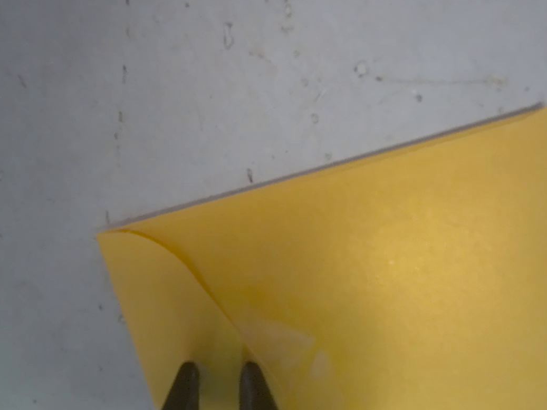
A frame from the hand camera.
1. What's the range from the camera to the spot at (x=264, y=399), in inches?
3.2
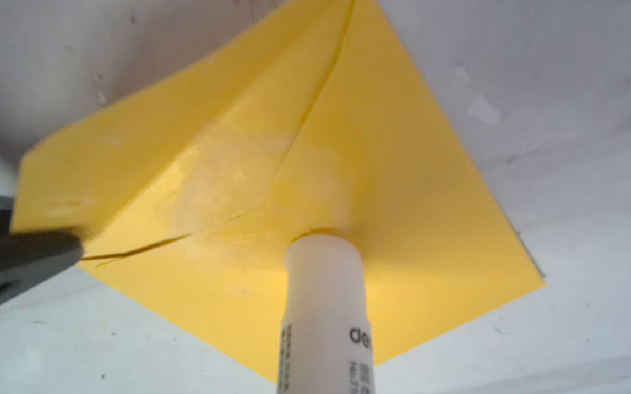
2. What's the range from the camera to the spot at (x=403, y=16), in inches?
3.2
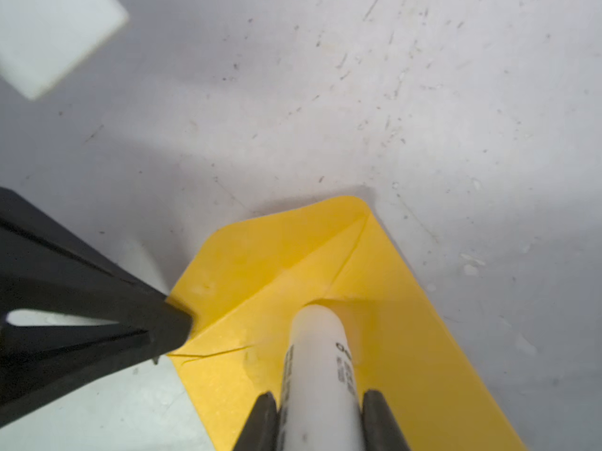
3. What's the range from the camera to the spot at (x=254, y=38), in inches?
6.5
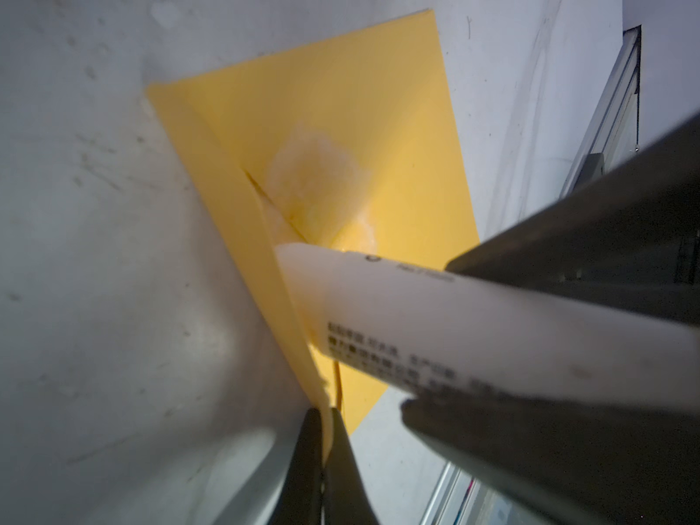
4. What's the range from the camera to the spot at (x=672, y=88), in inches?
16.3
